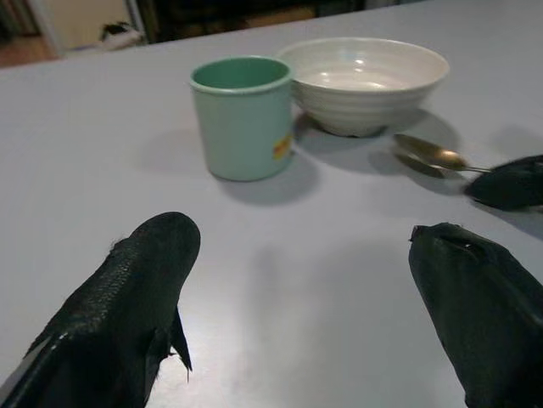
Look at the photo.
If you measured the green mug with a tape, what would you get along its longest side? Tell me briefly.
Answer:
Best guess, 0.114 metres.
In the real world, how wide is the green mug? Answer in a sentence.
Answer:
I'd put it at 0.081 metres.
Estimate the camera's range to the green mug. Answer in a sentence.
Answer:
It's roughly 0.265 metres from the lens.
